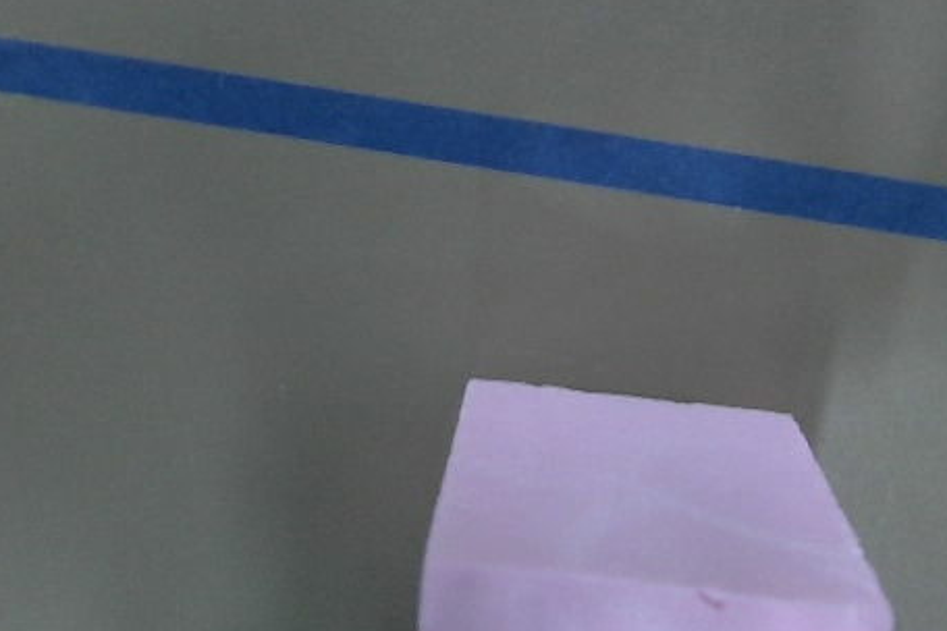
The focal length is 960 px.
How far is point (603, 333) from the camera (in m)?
0.181
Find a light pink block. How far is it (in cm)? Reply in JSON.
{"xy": [621, 542], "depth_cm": 11.6}
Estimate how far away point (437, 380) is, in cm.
18.4
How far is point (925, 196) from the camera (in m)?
0.174
